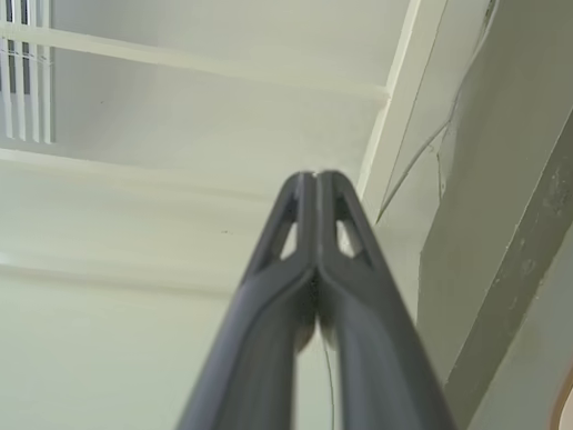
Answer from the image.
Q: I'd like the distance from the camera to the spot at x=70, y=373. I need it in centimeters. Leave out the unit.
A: 92.9
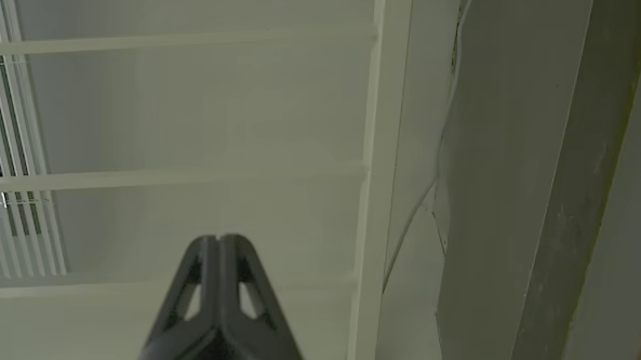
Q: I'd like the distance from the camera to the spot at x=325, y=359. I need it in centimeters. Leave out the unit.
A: 97.2
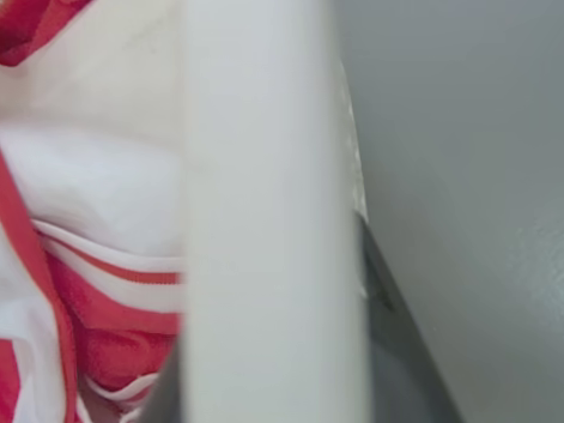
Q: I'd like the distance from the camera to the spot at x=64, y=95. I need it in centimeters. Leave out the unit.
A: 16.6
